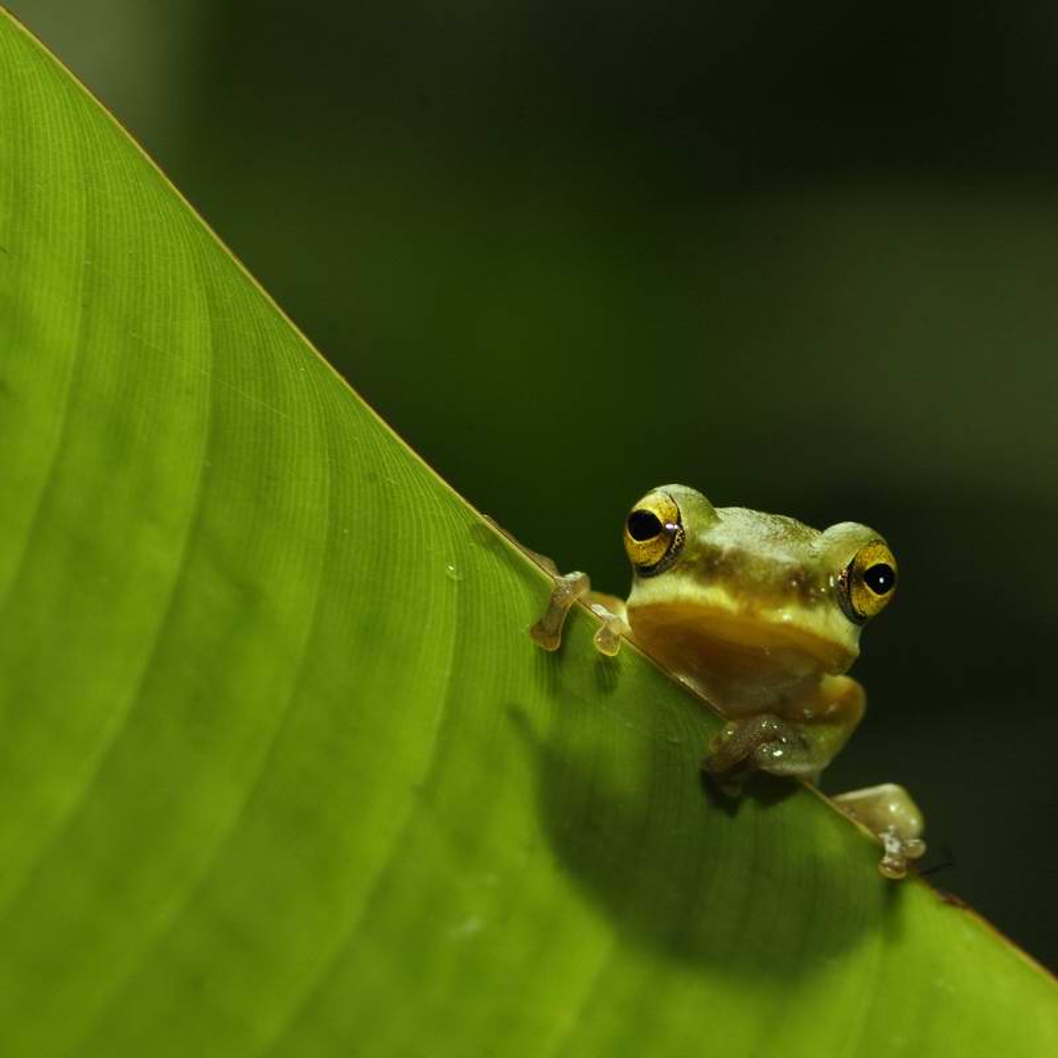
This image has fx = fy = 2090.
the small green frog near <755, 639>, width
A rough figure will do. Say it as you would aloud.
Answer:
thirteen millimetres
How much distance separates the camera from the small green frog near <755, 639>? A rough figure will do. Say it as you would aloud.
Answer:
one hundred eleven millimetres
